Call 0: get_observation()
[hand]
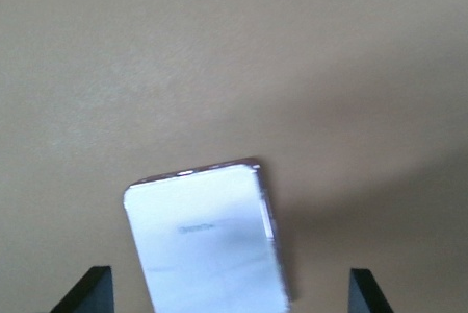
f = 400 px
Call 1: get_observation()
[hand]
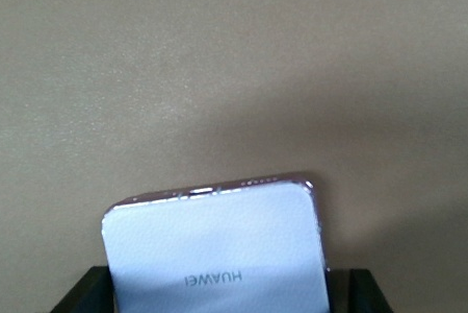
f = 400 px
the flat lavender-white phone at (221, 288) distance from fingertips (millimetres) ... 28
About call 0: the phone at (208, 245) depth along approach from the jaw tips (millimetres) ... 47
